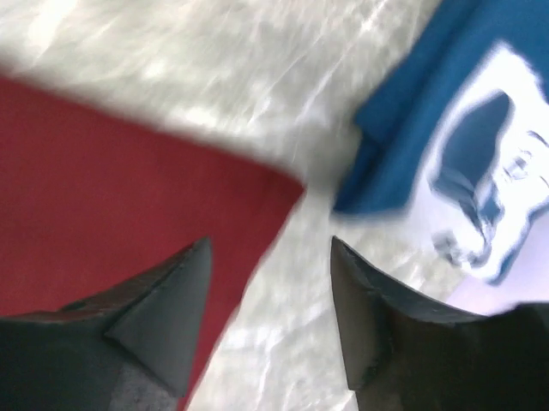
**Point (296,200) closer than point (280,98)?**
No

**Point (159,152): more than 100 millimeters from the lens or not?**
Yes

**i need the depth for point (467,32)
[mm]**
The depth of point (467,32) is 186 millimeters.

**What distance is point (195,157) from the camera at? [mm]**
Point (195,157) lies at roughly 195 millimeters from the camera.

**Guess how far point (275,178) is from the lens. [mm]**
The camera depth at point (275,178) is 220 millimeters.

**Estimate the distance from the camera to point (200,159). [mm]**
Along the camera's viewing axis, point (200,159) is 197 millimeters out.

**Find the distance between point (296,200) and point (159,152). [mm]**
Point (296,200) and point (159,152) are 95 millimeters apart.

